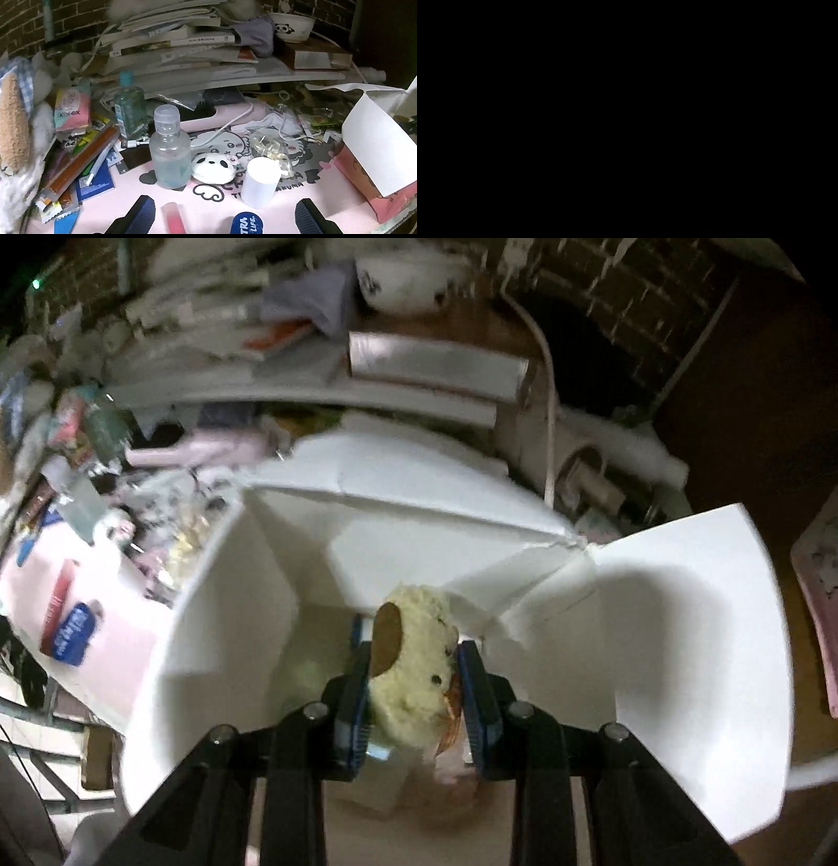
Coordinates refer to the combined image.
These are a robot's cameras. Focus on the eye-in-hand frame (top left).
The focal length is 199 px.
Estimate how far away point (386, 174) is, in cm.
16.4
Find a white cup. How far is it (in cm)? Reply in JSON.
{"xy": [260, 182], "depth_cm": 20.5}
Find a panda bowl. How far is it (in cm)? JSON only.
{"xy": [293, 27], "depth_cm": 34.9}
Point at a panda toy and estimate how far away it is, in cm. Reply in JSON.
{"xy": [213, 168], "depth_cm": 24.4}
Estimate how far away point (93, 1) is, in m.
0.411
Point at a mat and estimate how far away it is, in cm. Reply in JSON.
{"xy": [319, 199], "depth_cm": 25.0}
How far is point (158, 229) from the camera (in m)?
0.202
